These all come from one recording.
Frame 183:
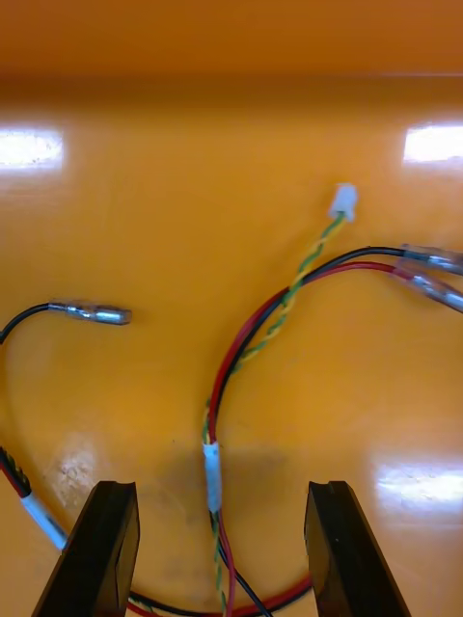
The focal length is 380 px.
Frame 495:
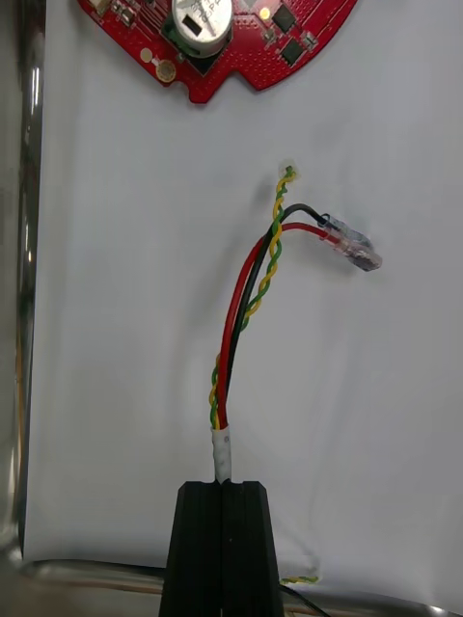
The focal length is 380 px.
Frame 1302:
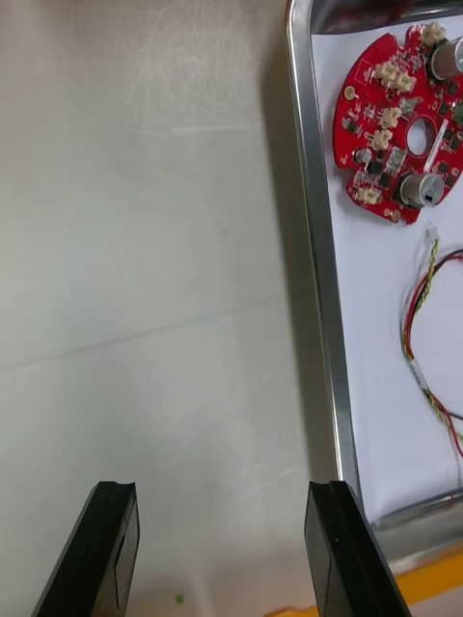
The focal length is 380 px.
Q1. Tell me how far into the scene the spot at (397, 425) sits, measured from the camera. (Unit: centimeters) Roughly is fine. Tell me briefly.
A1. The camera is 25 centimetres from the spot at (397, 425).

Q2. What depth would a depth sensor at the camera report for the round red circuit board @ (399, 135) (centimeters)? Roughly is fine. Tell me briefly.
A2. The depth is 19 centimetres.

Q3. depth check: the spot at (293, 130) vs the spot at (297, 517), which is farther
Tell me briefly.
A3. The spot at (297, 517), I'd say.

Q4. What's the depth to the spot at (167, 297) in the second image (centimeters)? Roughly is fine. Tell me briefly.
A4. It's roughly 14 centimetres from the lens.

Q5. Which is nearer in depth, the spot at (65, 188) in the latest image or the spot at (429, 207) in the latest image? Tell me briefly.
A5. The spot at (65, 188) in the latest image is nearer.

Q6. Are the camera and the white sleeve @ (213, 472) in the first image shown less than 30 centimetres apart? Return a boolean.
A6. true

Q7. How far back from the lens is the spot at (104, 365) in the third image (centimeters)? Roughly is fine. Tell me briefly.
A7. It's roughly 20 centimetres from the lens.

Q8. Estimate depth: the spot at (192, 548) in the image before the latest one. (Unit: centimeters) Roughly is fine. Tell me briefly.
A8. I'd say 8 centimetres.

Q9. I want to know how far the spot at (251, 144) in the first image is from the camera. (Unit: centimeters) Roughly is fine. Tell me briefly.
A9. 10 centimetres from the camera.

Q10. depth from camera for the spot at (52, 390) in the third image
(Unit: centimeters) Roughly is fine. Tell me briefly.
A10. Roughly 20 centimetres from the viewpoint.

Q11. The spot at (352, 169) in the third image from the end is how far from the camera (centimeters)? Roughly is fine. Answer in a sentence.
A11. The camera is 10 centimetres from the spot at (352, 169) in the third image from the end.

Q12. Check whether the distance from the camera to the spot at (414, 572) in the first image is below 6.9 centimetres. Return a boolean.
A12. false

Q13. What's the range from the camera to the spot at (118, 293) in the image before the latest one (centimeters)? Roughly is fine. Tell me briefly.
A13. Around 14 centimetres.

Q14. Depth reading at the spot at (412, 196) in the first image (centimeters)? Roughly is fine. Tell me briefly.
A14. Around 10 centimetres.

